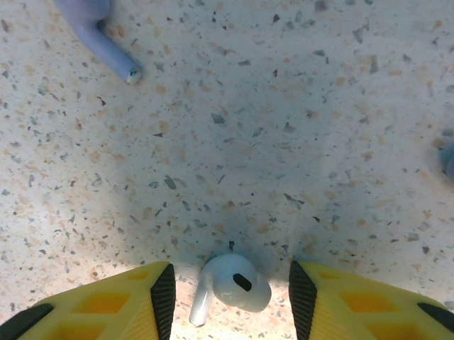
<question>If some code reports x(the lavender plastic earbud at pixel (84,14)) < x(the pale white earbud at pixel (229,278)) for this photo, which way across the image, left or right, does its x-axis run?</question>
<answer>right</answer>
<question>Suppose the pale white earbud at pixel (229,278) and the lavender plastic earbud at pixel (84,14) swapped spots. In the image, which side of the pale white earbud at pixel (229,278) would the lavender plastic earbud at pixel (84,14) then be on: left or right?</question>
<answer>right</answer>
